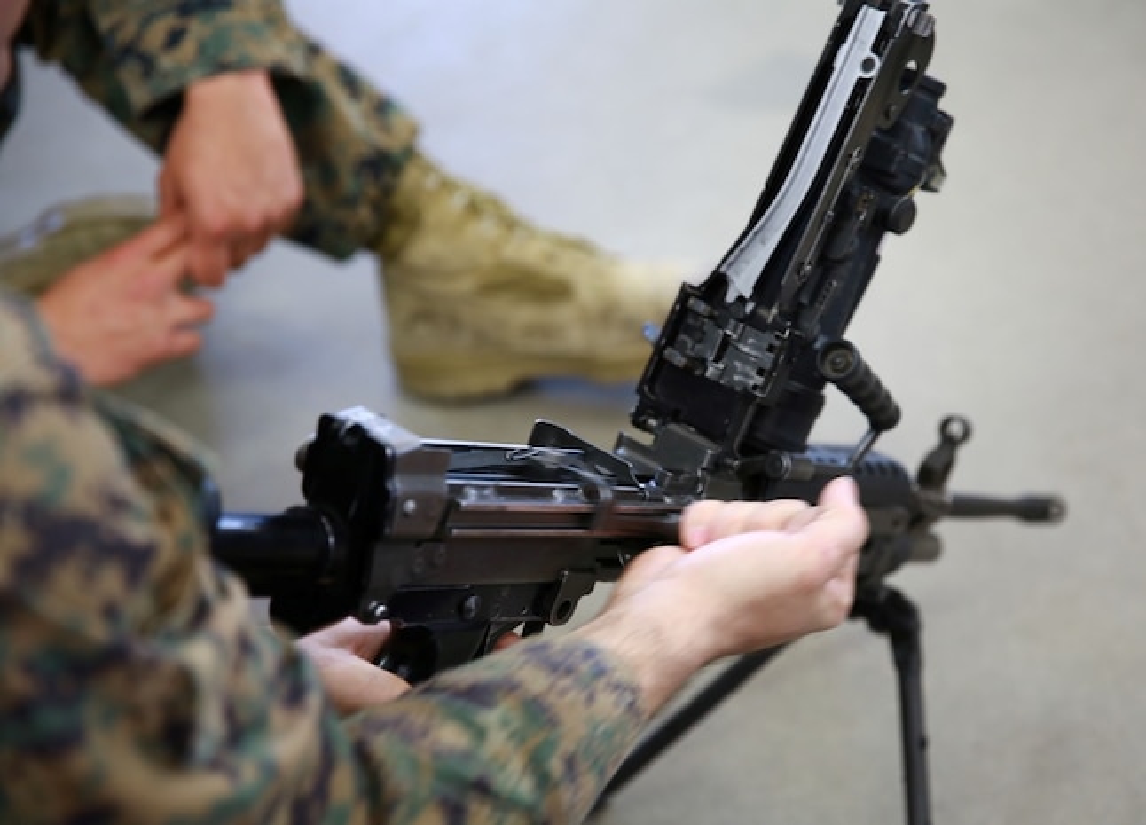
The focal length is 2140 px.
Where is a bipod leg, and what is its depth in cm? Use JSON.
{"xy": [685, 719], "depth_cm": 143.9}
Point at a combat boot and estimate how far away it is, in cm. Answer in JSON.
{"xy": [506, 295], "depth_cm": 184.2}
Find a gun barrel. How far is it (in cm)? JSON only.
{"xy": [1010, 508], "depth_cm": 155.2}
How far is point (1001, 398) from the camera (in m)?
1.866
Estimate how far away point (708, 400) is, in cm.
123.4
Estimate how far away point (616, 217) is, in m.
2.091
